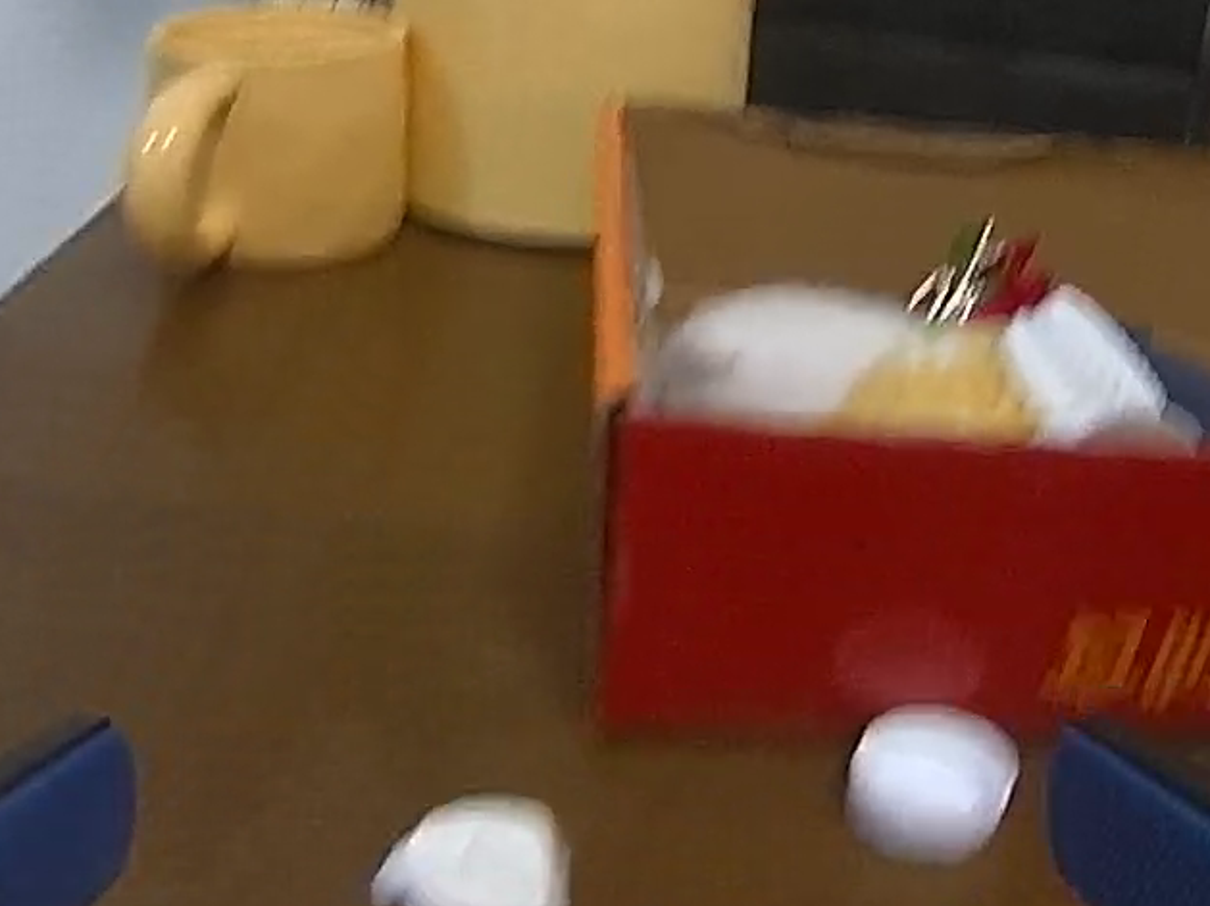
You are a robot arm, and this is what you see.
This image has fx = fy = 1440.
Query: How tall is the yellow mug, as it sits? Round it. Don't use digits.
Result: eight centimetres
